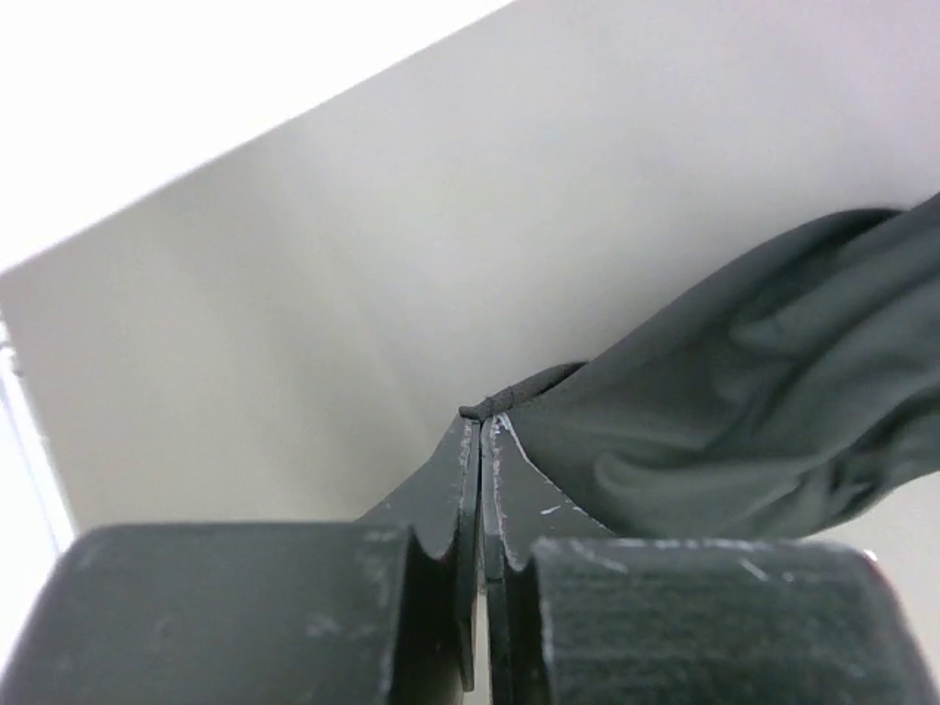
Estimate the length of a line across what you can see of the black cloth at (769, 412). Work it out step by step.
True size ≈ 20.5 cm
Edge pixels: (697, 285), (833, 523)
Size in pixels = sqrt((833 - 697)^2 + (523 - 285)^2) = 274 px
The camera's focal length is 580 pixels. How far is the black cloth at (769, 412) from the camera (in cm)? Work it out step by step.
Depth = focal length * true size / size in pixels = 580 * 20.5 / 274 = 43.4 cm
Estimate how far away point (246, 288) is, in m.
0.51
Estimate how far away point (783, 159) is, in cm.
50.1
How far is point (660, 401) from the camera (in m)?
0.42
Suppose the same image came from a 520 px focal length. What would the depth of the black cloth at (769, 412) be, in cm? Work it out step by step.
Depth = focal length * true size / size in pixels = 520 * 20.5 / 274 = 38.9 cm
